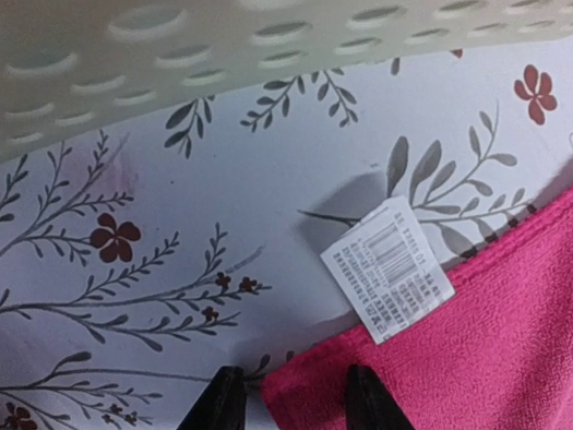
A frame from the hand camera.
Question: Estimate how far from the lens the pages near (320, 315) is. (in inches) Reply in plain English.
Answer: I can't tell, because I don't see any pages.

Question: Let me know the depth of the spot at (345, 312). (in inches) Reply in plain English.
Answer: Somewhere near 3.8 in.

Question: Give a pixel on the white tag, and its distance along the optical axis in inches.
Answer: (388, 284), 3.7 in

Question: i need the depth for the perforated basket near (276, 24)
(in inches) Reply in plain English.
Answer: Maybe 1.8 in.

